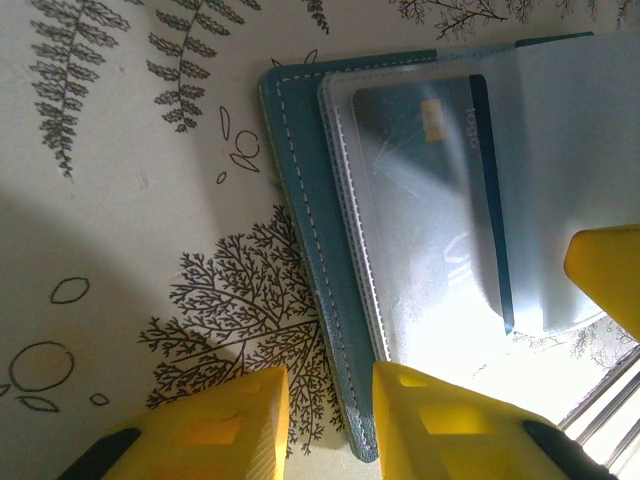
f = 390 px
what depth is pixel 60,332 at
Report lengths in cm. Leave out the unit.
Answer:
6.9
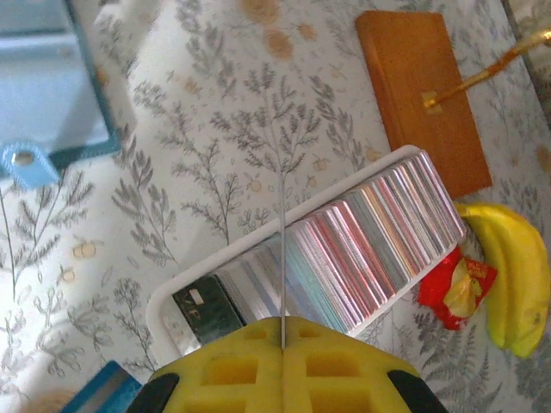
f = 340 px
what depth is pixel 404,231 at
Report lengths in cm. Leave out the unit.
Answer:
26.8
